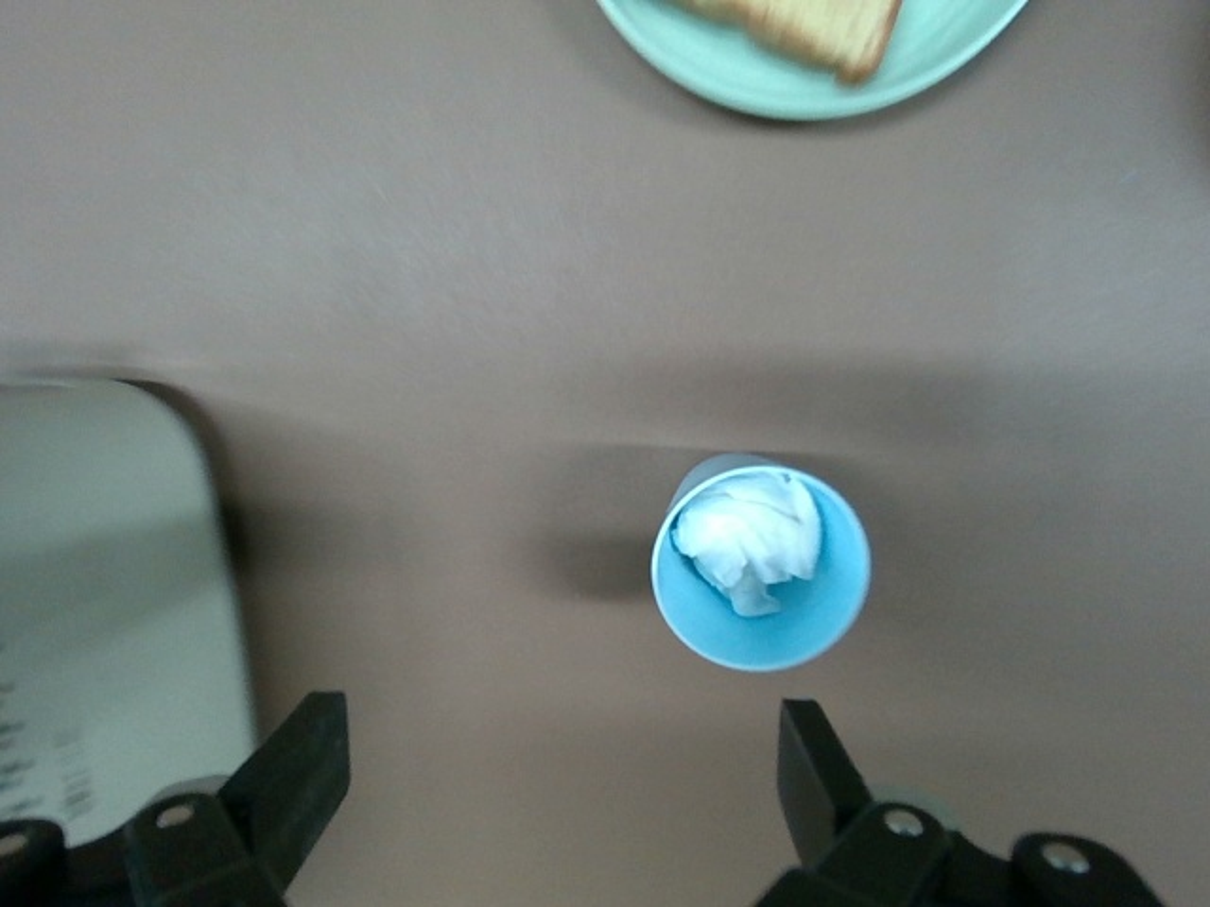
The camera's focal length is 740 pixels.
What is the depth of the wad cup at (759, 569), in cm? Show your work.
Actual size ≈ 8.3 cm
Endpoints: (728, 665), (793, 470)
Apparent size = sqrt((793 - 728)^2 + (665 - 470)^2) = 206 px
Distance from the camera = focal length * actual size / apparent size = 740 * 8.3 / 206 = 29.8 cm
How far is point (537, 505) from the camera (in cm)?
34.4
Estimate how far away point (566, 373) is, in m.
0.331
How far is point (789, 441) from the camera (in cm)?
33.3
